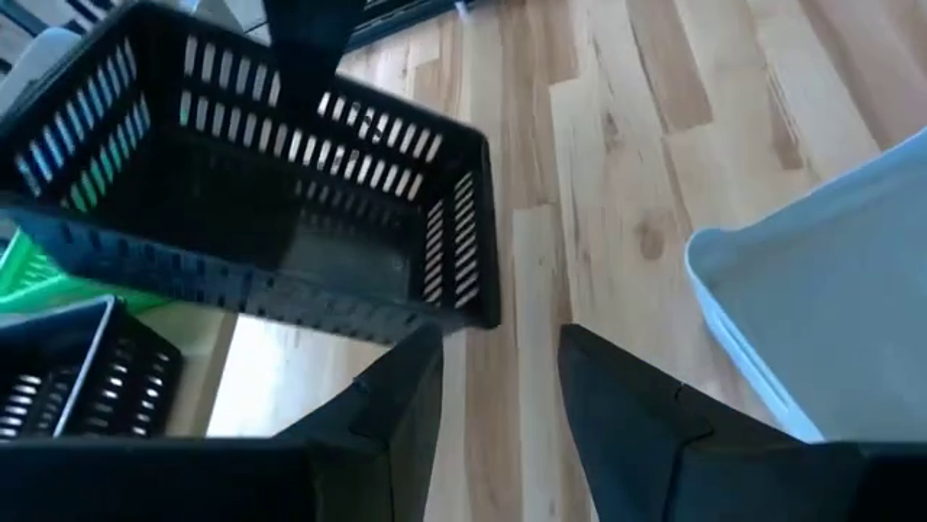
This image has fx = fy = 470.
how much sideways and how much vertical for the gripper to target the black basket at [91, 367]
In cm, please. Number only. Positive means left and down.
(+19.9, +7.3)
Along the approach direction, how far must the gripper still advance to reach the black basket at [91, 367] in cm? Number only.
10.4
